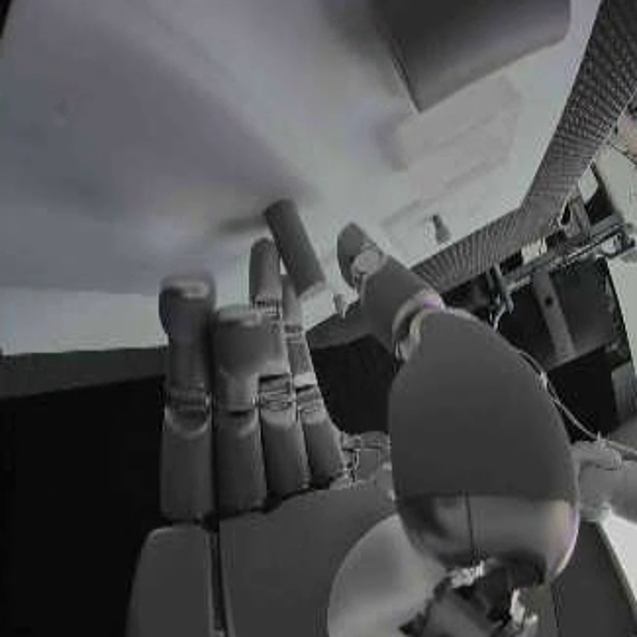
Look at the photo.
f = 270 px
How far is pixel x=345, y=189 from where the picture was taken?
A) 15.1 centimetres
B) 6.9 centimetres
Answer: A)
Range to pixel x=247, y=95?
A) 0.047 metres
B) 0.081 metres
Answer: B)
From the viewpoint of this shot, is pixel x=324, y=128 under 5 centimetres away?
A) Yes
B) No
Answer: B)
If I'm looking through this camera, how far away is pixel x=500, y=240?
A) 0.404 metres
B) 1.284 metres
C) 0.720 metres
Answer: A)
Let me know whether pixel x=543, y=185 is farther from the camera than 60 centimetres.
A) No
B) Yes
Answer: A)
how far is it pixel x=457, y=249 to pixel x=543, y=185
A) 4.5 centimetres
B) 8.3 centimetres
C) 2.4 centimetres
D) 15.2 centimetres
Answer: D)
